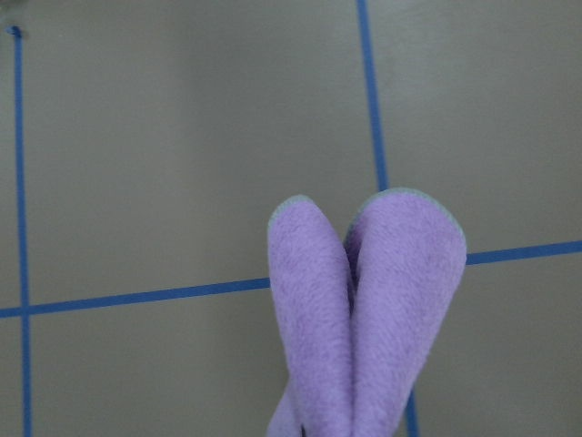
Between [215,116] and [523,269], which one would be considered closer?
[523,269]

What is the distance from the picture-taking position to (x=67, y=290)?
0.45 meters

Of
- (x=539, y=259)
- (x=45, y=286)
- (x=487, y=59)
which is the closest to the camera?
(x=539, y=259)

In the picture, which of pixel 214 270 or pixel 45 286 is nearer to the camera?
pixel 214 270

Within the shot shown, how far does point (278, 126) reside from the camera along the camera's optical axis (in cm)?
42.4

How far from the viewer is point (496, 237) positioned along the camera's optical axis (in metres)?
0.38

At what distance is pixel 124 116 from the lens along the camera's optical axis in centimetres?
45.5

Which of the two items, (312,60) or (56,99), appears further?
(56,99)

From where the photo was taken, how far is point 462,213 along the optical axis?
386mm

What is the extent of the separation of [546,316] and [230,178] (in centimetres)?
31.7

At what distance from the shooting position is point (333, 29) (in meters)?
0.42

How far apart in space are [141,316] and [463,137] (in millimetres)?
361

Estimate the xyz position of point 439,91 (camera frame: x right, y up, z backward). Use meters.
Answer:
(0.141, 0.120, -0.401)

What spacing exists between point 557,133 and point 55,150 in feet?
1.67

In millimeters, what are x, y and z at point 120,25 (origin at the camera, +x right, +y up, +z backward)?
(-191, 214, -468)

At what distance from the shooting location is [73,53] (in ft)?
1.56

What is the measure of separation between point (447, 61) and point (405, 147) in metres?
0.09

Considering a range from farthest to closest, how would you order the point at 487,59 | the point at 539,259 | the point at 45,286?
the point at 45,286, the point at 487,59, the point at 539,259

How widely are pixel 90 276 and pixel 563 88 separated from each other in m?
0.50

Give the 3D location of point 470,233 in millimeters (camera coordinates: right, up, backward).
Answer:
(163, -15, -383)

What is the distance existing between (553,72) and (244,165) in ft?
0.99

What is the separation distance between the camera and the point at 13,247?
463 millimetres

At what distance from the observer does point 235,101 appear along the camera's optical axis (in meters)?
0.43
